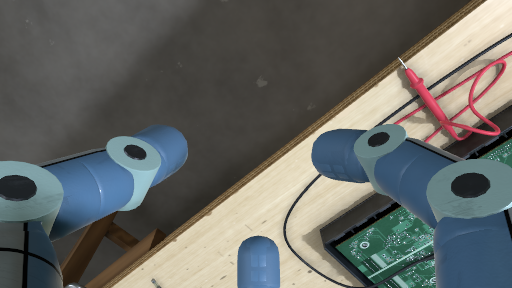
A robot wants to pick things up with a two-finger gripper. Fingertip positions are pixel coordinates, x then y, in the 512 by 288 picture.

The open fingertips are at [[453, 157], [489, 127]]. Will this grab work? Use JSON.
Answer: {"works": false, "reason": "slips"}

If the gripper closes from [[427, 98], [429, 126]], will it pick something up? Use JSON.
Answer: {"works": false, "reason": "misses"}

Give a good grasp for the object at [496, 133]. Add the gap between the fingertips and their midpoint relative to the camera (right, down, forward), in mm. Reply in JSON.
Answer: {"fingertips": [[456, 133], [489, 104]], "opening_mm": 37, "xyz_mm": [206, -23, 325]}

